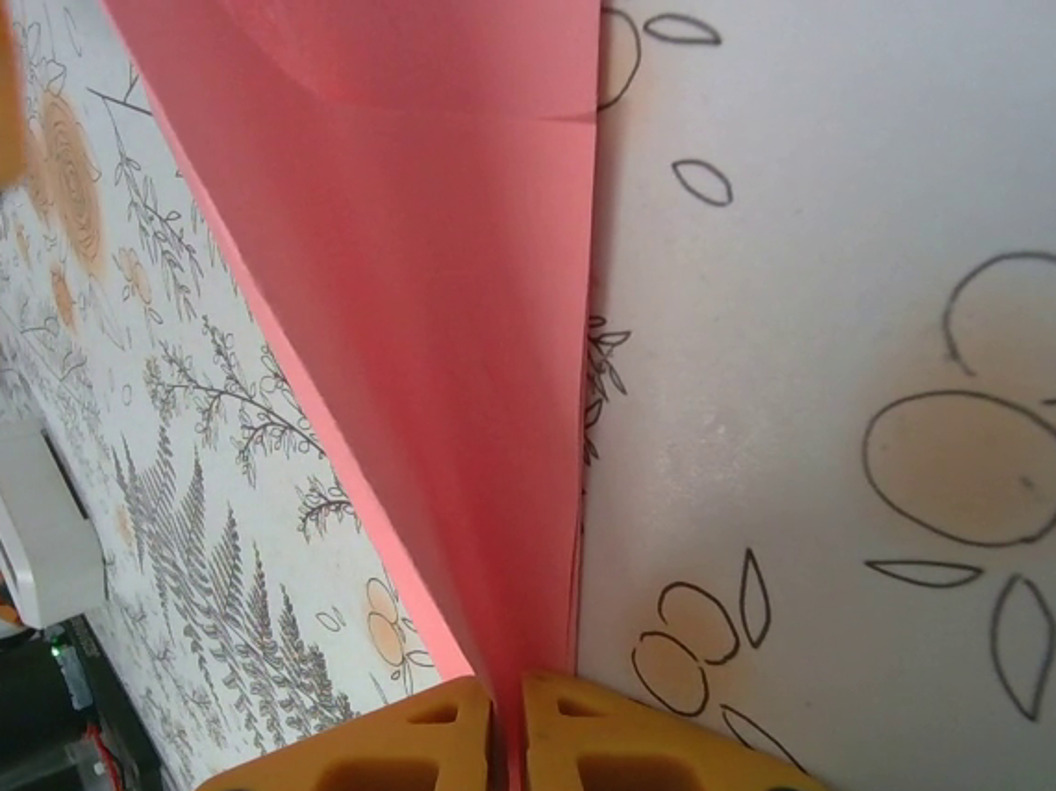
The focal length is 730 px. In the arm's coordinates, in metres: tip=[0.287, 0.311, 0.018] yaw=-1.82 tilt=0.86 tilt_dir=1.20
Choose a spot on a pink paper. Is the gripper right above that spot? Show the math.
Pink paper: pixel (388, 156)
Spot straight below the gripper: (530, 695)
Offset right in the picture: about -0.015 m
Offset up in the picture: about 0.066 m
Picture right, in the arm's axes = (cos(yaw), sin(yaw)) = (cos(-1.82), sin(-1.82)) = (-0.247, -0.969)
Picture up, in the arm's axes = (-sin(yaw), cos(yaw)) = (0.969, -0.247)
Move = offset right * picture right + offset up * picture up = -0.015 * (-0.247, -0.969) + 0.066 * (0.969, -0.247) = (0.068, -0.002) m
Target = tip + move = (0.287, 0.311) + (0.068, -0.002) = (0.355, 0.309) m
Length of the move = sqrt(0.068^2 + (-0.002)^2) = 0.068 m
Lined up (within 0.02 m)? 0.068 >= 0.02, so no
